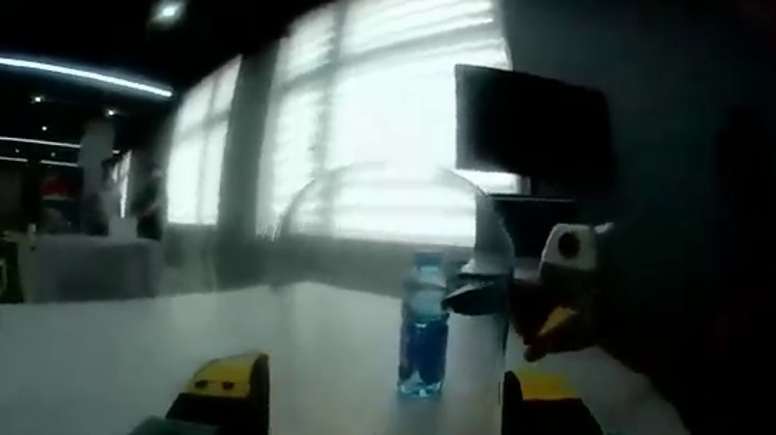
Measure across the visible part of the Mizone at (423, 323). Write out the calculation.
Real size ≈ 6.3 cm
Endpoints: (401, 323), (447, 325)
Size in pixels = √((447 - 401)² + (325 - 323)²) = 46 px
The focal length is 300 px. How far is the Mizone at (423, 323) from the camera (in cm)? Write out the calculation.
Distance = focal length · real size / size in pixels = 300 · 6.3 / 46 = 41.1 cm
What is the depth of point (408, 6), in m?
1.537
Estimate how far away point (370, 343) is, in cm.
63.0
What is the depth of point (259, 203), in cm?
211.2
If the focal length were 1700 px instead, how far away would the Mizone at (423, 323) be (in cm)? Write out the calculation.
Distance = focal length · real size / size in pixels = 1700 · 6.3 / 46 = 232.8 cm
